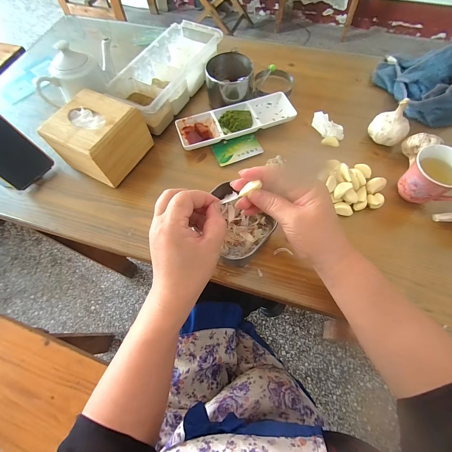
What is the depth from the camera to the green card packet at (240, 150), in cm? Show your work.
Edges: (215, 156), (258, 142)
Real span parallel to the image plane ≈ 8.5 cm
Span in the image = √((258 - 215)² + (156 - 142)²) = 45 px
Focal length ≈ 240 px
Distance from the camera = focal length · real span / span in the image = 240 · 8.5 / 45 = 45.3 cm
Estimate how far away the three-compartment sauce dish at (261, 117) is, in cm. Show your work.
Edges: (179, 137), (293, 105)
Real span parallel to the image plane ≈ 22.6 cm
Span in the image = √((293 - 179)² + (137 - 105)²) = 118 px
Distance from the camera = focal length · real span / span in the image = 240 · 22.6 / 118 = 46.0 cm
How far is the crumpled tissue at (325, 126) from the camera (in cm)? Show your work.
Edges: (313, 115), (342, 139)
Real span parallel to the image plane ≈ 7.1 cm
Span in the image = √((342 - 313)² + (139 - 115)²) = 38 px
Distance from the camera = focal length · real span / span in the image = 240 · 7.1 / 38 = 44.8 cm
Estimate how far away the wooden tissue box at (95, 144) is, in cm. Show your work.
Edges: (61, 107), (132, 169)
Real span parallel to the image plane ≈ 16.3 cm
Span in the image = √((132 - 61)² + (169 - 107)²) = 94 px
Distance from the camera = focal length · real span / span in the image = 240 · 16.3 / 94 = 41.6 cm
